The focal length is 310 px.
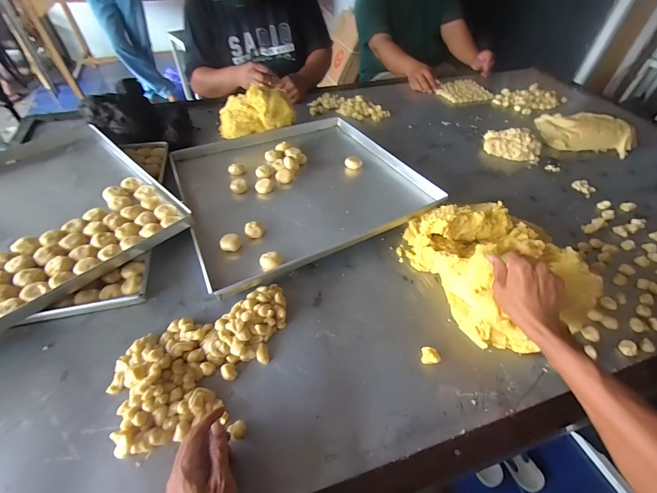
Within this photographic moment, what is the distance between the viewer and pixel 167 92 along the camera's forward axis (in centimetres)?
226.9

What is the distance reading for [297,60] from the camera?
45.27 inches

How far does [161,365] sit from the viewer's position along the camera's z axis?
0.453m

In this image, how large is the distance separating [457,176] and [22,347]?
939 millimetres

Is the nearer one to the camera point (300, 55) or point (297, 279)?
point (297, 279)

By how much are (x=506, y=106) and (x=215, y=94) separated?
1032 mm

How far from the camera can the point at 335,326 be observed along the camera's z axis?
525 millimetres

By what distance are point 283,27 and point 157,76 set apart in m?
1.595

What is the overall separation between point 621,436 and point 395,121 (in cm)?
90.2

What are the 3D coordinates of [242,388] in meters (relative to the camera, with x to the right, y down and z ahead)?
(-0.125, 0.206, 0.456)

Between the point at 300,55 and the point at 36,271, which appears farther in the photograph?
the point at 300,55

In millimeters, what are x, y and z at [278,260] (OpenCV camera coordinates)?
(-91, 26, 573)

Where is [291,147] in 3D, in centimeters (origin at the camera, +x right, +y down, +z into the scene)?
(-9.8, -26.1, 82.9)

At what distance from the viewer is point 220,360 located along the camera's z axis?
477 mm

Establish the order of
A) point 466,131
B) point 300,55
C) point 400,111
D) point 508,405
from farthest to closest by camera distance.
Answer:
1. point 300,55
2. point 400,111
3. point 466,131
4. point 508,405

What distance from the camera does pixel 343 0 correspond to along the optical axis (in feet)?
7.496

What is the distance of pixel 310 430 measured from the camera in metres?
0.423

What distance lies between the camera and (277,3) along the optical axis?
104.7cm

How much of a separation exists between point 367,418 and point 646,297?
0.543m

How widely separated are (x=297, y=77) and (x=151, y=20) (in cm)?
165.6

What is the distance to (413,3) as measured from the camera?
1.269 meters

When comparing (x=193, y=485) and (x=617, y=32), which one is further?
(x=617, y=32)

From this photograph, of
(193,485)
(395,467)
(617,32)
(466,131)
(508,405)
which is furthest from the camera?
(617,32)
